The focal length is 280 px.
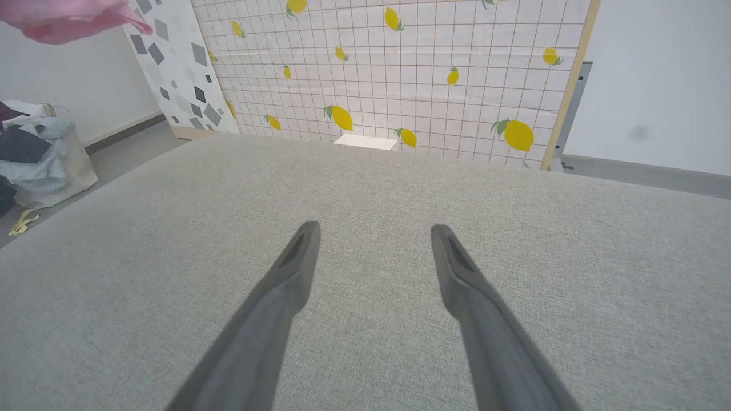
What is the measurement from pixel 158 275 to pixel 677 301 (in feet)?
1.503

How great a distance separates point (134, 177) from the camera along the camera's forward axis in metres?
0.476

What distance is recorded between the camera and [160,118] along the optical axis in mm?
1860

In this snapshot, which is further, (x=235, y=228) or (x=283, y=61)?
(x=283, y=61)

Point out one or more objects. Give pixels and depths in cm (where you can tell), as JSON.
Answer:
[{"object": "white block", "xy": [365, 141]}, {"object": "garment", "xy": [69, 19], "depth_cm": 23.2}]

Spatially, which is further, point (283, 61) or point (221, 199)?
point (283, 61)

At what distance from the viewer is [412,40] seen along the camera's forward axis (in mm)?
792

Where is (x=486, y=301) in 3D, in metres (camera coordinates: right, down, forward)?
(0.031, 0.025, 0.074)

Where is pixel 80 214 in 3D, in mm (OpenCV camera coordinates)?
(-426, 15, 402)

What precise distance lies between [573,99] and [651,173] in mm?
371

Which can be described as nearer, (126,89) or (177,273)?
(177,273)

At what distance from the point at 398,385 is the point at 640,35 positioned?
1052 mm

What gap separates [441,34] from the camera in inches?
29.60

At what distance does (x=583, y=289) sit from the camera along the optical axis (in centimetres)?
22.5

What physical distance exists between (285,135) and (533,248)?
113.0 cm

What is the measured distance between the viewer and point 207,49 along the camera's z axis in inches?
43.88

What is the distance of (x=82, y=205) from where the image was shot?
426mm

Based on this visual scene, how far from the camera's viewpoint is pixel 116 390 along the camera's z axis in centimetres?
20.6
